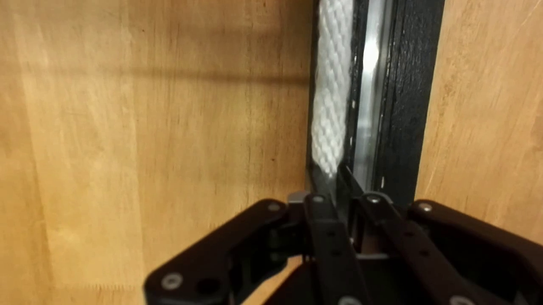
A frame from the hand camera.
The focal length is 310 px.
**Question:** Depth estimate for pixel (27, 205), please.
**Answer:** Around 25.1 centimetres.

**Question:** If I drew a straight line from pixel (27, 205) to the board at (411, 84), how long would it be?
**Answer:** Around 29.6 centimetres.

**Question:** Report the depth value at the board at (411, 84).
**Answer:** Around 17.5 centimetres.

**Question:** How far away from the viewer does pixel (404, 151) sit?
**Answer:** Around 18.4 centimetres.

